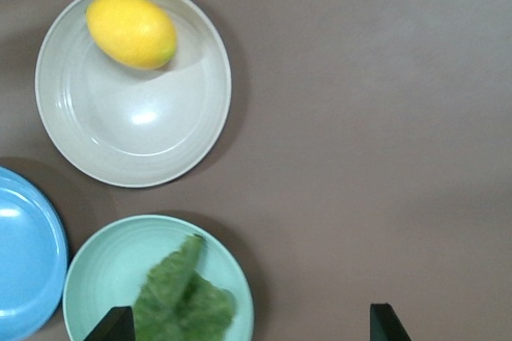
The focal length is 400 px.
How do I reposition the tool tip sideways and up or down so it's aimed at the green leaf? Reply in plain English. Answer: The offset is 8.3 cm to the left and 12.0 cm down.
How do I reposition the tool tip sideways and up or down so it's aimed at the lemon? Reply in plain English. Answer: The offset is 11.2 cm to the left and 15.3 cm up.
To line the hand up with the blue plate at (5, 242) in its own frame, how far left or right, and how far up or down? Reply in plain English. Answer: The sideways and vertical offset from the gripper's axis to the blue plate at (5, 242) is 27.6 cm to the left and 5.3 cm down.
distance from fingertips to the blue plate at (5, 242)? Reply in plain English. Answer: Around 37.9 cm to the blue plate at (5, 242).
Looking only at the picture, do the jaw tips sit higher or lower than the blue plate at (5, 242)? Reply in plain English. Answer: In the picture, the jaw tips appear lower than the blue plate at (5, 242).
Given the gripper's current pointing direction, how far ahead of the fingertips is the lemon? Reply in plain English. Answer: 19.0 cm.
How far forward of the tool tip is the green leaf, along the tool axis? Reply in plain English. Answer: Roughly 22.7 cm ahead of the tips.
